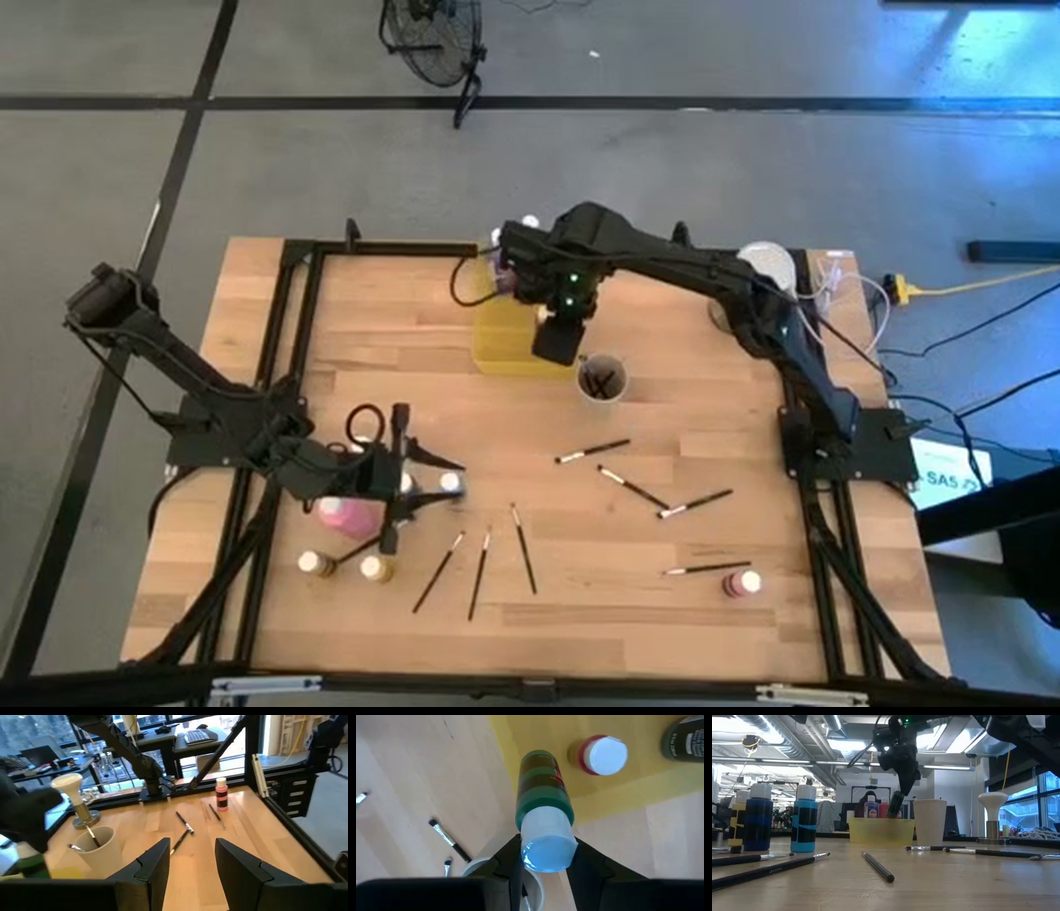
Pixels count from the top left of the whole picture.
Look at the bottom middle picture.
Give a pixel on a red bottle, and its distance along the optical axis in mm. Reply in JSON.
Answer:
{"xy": [603, 755], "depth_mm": 128}

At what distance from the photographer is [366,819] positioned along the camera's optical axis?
273 millimetres

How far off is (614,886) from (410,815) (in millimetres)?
297

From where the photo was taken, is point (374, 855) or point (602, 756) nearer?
point (602, 756)

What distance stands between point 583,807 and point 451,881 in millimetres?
228

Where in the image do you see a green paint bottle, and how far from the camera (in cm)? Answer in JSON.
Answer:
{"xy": [543, 791], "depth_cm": 9.7}

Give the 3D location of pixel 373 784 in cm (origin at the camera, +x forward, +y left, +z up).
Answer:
(25.4, 22.5, 3.9)

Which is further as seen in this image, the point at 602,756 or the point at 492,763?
the point at 492,763

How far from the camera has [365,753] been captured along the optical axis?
240 millimetres

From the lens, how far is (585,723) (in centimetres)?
21.0

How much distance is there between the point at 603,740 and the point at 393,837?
32.4cm

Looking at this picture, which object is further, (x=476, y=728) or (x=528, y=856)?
(x=476, y=728)

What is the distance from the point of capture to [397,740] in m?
0.23

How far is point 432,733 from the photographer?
0.741 ft

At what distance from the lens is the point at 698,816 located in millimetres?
236

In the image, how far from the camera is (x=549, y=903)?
301 millimetres

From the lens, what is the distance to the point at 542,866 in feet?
0.28

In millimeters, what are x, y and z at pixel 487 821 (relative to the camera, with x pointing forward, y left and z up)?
(260, 62, -15)

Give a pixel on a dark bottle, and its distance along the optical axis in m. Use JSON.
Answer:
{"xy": [685, 736], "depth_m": 0.173}

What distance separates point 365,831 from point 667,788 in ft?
1.48
